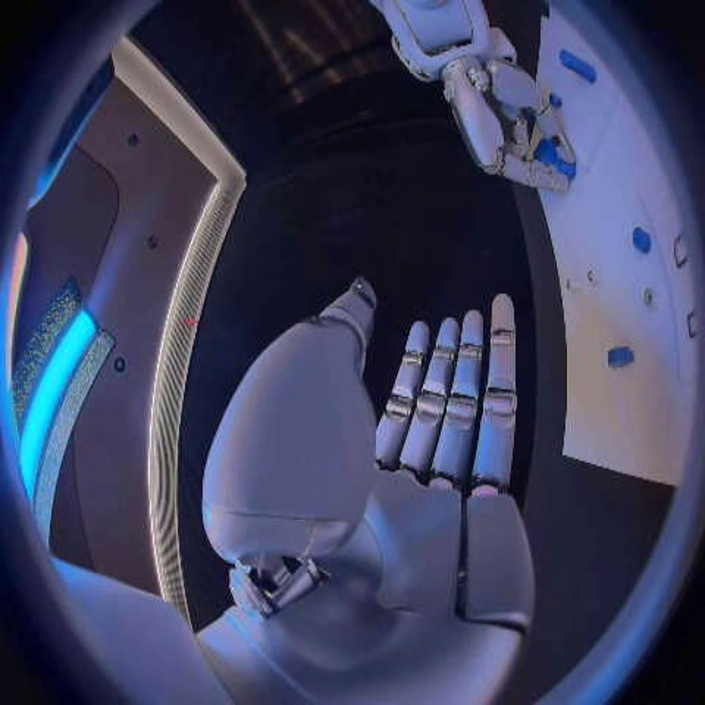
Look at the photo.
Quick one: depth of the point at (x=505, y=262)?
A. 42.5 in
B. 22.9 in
B

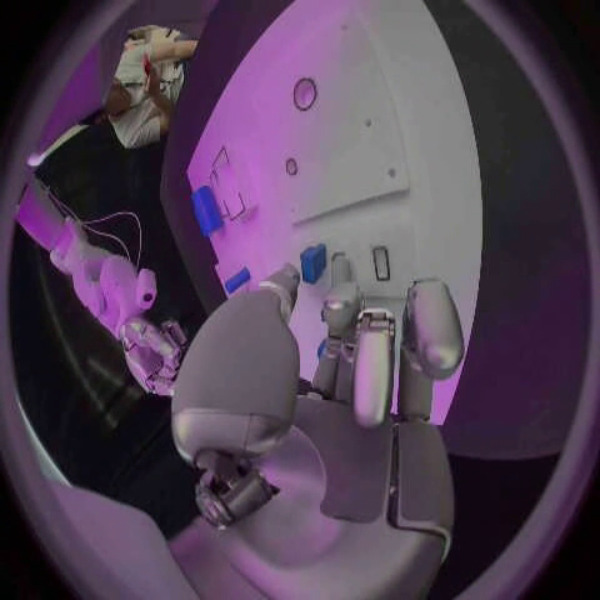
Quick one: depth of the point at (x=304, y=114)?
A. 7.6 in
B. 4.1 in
B

